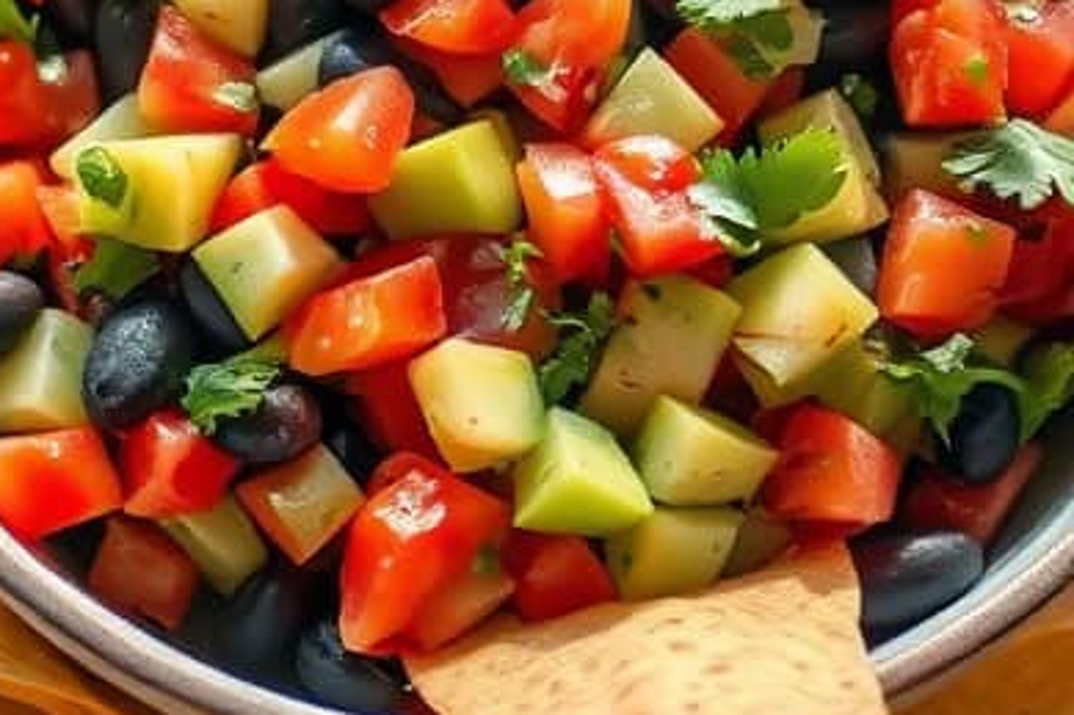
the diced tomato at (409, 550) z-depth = 54.5cm.
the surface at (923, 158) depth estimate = 56.5cm.
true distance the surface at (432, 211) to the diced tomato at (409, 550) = 4.0cm.
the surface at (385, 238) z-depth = 56.5cm.
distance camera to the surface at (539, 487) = 54.3cm.
